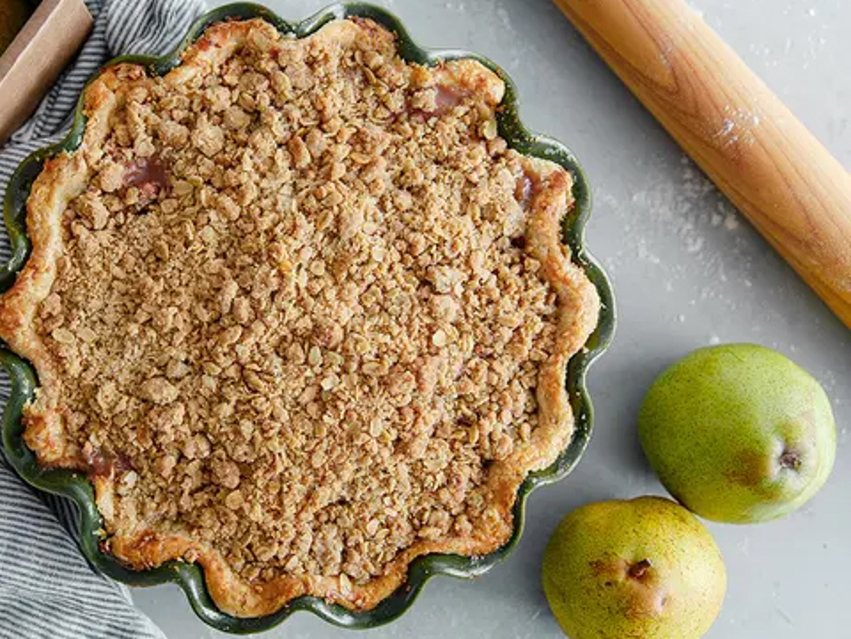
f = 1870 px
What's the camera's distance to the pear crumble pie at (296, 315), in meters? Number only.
0.724
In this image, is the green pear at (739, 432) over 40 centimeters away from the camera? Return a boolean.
True
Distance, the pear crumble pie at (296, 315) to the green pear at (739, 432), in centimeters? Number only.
19.6
